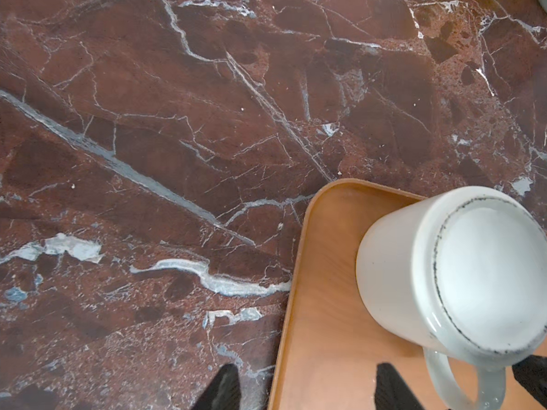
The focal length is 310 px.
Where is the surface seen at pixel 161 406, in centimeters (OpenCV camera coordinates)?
(-6.6, 11.3, 19.3)

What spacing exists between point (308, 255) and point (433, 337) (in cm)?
9.3

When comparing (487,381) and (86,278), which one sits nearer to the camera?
(487,381)

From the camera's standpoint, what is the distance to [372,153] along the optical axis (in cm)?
23.3

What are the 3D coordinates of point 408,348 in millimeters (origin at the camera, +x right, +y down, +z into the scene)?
(96, 95, 207)

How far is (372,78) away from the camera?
0.244 metres

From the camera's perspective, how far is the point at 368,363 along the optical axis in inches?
8.01

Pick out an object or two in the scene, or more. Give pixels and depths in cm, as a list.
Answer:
- mug (460, 275): 13.6 cm
- table (107, 123): 21.9 cm
- tray (326, 341): 20.3 cm

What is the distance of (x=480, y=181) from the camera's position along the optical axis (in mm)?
238

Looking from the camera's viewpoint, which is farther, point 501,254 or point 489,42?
point 489,42

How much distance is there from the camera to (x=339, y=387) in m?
0.199

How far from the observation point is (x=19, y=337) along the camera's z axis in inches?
7.62

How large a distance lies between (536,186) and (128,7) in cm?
35.0

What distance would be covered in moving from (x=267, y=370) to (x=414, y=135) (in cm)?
19.6

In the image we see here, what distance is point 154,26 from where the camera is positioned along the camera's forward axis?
23.3cm

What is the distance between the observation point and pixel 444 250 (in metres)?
0.137

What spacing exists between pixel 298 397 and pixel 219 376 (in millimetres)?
133
